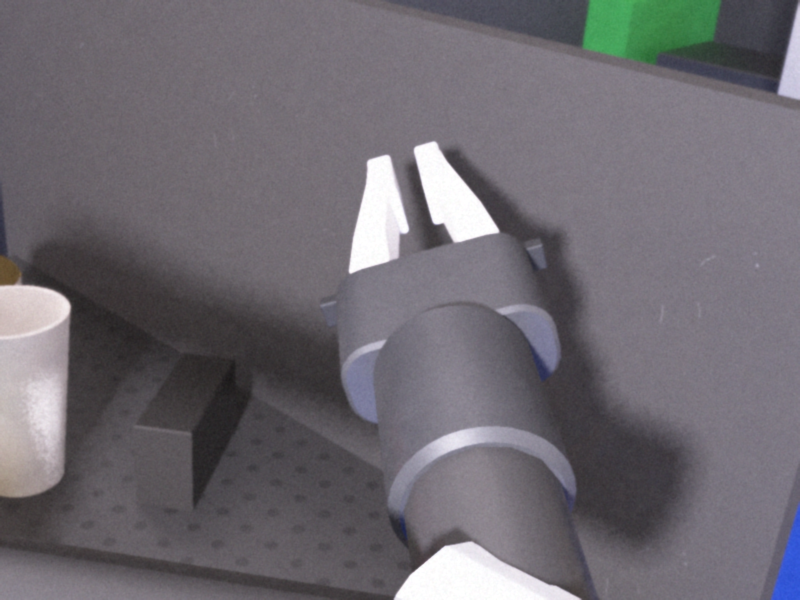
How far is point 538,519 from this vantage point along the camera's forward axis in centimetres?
26.0

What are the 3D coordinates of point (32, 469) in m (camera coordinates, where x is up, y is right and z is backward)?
(-0.101, -0.219, -0.626)

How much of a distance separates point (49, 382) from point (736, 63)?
2142mm

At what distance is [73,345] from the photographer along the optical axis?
2.636ft

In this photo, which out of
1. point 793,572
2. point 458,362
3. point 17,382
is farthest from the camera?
point 793,572

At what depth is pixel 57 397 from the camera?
0.618 meters

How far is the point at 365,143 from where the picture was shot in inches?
24.07

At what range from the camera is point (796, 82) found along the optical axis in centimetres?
143.3

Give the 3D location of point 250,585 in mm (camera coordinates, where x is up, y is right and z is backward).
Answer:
(-59, -31, -217)

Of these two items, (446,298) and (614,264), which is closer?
(446,298)

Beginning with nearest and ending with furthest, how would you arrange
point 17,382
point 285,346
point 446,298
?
point 446,298 → point 17,382 → point 285,346

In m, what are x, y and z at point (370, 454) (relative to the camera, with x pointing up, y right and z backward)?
(-0.101, -0.019, -0.688)

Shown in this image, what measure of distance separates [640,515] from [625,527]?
1.4cm

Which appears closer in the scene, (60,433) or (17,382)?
(17,382)

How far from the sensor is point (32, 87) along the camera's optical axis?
2.761 ft

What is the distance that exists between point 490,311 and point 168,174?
46.7 centimetres

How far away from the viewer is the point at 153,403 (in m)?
0.633

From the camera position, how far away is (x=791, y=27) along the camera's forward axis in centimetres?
279.0

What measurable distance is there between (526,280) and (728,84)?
0.180m

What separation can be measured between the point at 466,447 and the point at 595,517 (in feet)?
1.040

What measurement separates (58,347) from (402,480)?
0.373 metres

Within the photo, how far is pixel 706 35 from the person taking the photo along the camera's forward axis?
9.079 ft
